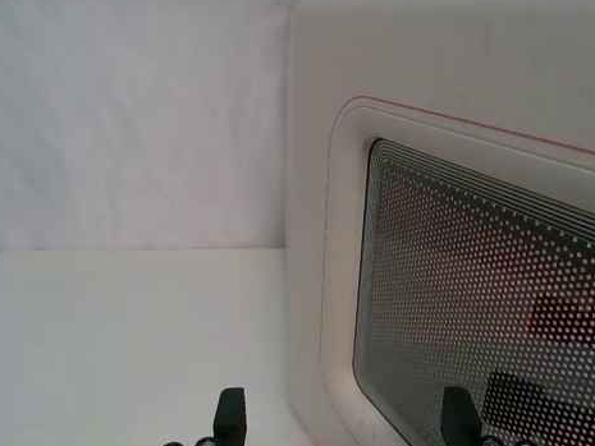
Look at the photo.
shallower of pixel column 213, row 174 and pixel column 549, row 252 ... pixel column 549, row 252
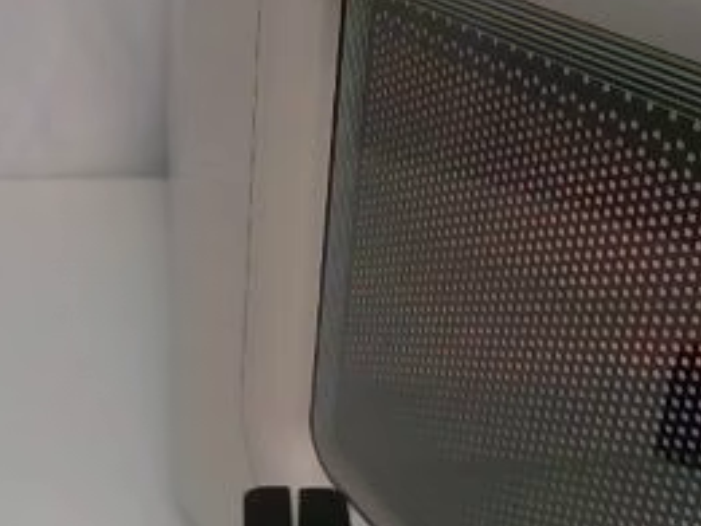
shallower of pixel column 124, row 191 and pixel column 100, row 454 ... pixel column 100, row 454
